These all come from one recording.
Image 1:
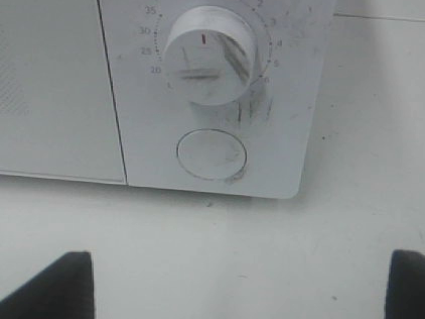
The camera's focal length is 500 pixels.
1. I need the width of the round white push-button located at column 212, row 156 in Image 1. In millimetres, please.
35 mm
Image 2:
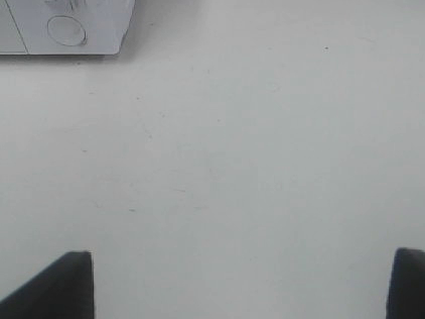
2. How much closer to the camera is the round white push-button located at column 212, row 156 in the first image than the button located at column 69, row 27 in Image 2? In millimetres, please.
237 mm
